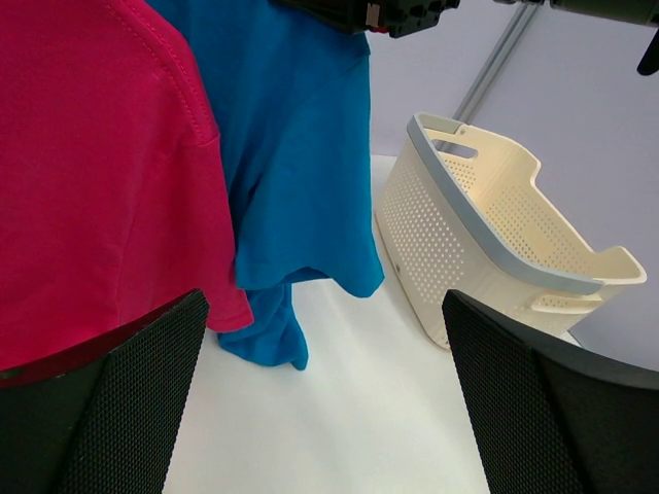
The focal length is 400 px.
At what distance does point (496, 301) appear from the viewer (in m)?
0.488

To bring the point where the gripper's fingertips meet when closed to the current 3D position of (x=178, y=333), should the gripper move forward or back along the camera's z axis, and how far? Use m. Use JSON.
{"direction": "back", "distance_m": 0.025}

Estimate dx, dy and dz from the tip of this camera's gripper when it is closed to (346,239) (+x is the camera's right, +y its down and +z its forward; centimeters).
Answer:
(1.3, -2.8, 14.4)

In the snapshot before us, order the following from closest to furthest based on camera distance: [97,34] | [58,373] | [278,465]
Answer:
[58,373] → [97,34] → [278,465]

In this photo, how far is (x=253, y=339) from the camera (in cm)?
44.8

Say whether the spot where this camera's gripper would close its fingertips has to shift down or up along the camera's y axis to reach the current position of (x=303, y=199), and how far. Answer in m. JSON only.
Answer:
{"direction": "up", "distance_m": 0.056}

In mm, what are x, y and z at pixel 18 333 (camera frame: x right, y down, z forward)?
(-248, 66, 314)

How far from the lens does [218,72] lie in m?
0.263

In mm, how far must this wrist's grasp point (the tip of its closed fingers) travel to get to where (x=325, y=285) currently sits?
431

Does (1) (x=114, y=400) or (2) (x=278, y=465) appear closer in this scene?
(1) (x=114, y=400)

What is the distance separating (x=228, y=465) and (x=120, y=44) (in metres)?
0.346

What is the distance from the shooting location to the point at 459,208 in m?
0.507

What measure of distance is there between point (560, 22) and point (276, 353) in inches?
32.38

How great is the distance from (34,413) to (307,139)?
221mm

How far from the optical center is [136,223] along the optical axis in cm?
26.7

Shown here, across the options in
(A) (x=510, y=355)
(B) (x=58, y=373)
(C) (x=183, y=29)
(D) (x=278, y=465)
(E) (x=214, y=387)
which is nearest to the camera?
(B) (x=58, y=373)

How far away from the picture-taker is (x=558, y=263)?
0.655 m

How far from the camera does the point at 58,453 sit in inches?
2.75

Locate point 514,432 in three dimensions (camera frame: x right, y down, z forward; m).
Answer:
(0.045, 0.045, 0.097)

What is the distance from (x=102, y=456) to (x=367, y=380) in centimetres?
43.2

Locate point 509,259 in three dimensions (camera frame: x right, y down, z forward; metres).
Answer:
(0.198, 0.010, 0.444)

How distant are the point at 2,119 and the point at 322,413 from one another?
374mm

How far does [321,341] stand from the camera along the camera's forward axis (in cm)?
50.7

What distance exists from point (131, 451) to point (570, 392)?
97 mm

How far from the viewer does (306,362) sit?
462 millimetres

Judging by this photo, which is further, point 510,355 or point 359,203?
point 359,203

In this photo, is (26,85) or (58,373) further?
(26,85)
